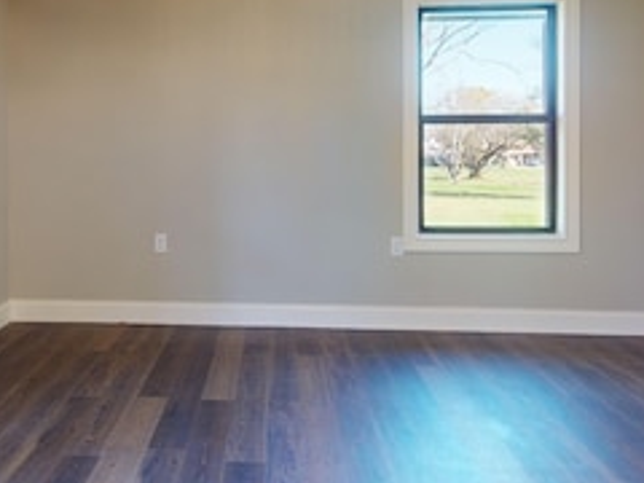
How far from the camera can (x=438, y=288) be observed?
3956 millimetres

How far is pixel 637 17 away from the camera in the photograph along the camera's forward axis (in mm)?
3781

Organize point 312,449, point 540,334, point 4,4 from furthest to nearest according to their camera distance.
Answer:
point 540,334 → point 4,4 → point 312,449

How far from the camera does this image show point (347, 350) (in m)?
3.54

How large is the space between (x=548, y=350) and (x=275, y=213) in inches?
66.5

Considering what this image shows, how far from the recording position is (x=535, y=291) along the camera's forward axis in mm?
4008

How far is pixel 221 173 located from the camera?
374 centimetres

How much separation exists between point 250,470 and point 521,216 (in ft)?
8.26

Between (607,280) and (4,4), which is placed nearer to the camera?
(4,4)

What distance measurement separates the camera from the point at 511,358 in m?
3.54

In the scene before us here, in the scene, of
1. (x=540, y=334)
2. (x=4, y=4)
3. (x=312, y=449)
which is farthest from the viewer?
(x=540, y=334)

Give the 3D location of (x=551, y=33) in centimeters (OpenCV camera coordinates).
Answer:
(136, -131, 385)

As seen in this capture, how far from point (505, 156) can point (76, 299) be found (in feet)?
9.38

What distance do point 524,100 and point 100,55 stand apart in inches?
105

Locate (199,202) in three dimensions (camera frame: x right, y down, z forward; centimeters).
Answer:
(-80, -27, 376)

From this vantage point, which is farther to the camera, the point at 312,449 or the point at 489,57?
the point at 489,57

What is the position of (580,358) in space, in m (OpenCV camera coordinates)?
(1.31, 0.57, 3.61)

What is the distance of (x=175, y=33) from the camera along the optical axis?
3.57 m

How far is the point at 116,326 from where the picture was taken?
3749 millimetres

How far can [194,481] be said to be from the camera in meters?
2.11

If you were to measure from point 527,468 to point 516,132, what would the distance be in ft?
7.20

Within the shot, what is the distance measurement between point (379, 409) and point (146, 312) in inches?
67.5
